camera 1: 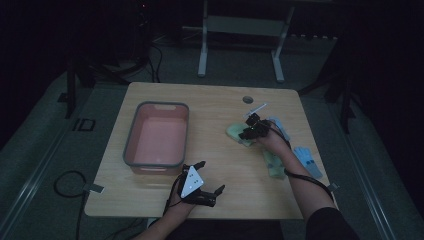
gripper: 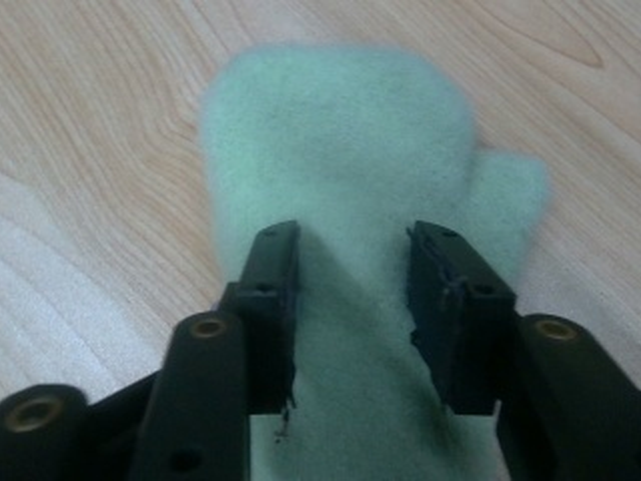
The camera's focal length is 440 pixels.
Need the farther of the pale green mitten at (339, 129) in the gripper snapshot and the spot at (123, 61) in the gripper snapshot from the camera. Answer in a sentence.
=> The spot at (123, 61) in the gripper snapshot is further away.
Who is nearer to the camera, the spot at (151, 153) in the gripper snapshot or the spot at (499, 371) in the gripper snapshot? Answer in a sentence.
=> I'd say the spot at (499, 371) in the gripper snapshot.
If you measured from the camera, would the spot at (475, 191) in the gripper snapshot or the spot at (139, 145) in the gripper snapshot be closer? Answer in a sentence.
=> I'd say the spot at (475, 191) in the gripper snapshot.
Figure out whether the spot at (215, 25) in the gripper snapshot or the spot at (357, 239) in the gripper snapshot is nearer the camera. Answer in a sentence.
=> Pretty sure it's the spot at (357, 239) in the gripper snapshot.
